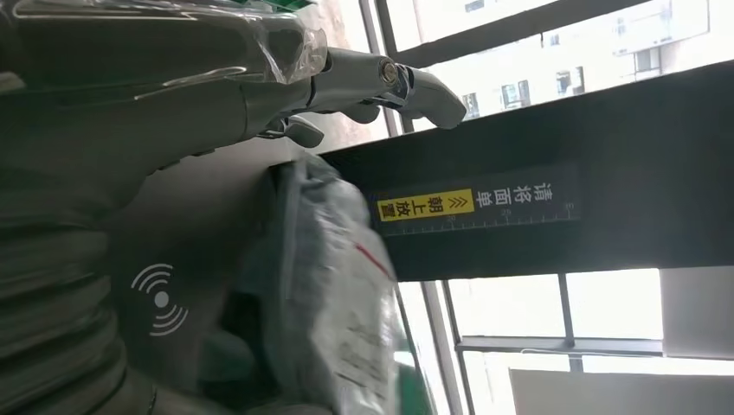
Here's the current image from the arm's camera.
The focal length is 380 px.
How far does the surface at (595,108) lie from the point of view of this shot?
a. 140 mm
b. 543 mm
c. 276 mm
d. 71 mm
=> c. 276 mm
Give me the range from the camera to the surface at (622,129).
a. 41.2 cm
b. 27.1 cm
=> b. 27.1 cm
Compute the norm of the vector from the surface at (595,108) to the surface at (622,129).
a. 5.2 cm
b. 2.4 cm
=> b. 2.4 cm
